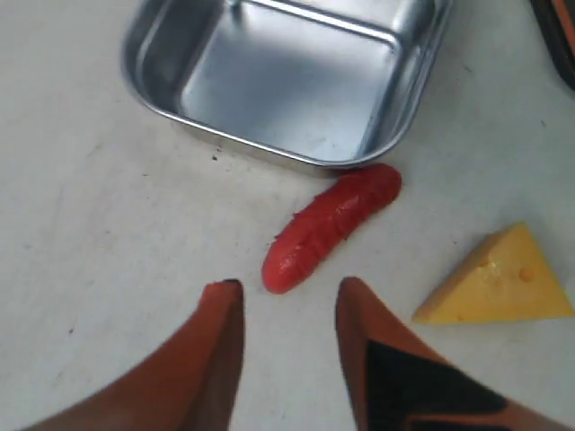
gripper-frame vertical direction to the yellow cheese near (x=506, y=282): down
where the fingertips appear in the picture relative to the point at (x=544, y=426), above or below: above
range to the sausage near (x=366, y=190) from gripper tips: 12.8 centimeters
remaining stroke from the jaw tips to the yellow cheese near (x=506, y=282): 8.3 centimeters
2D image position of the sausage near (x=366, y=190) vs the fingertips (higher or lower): higher
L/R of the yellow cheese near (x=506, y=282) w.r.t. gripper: right
